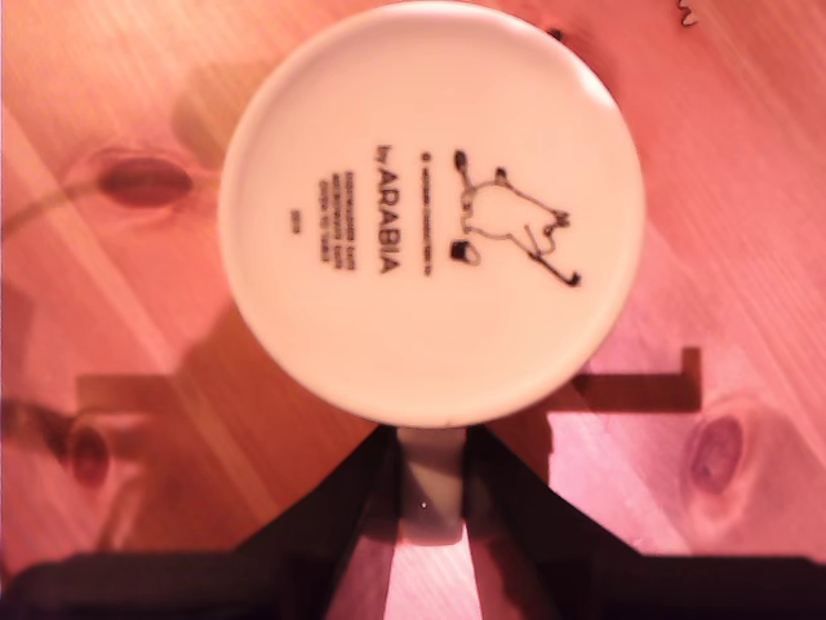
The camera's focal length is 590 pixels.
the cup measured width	6.7 centimetres
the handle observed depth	11.2 centimetres
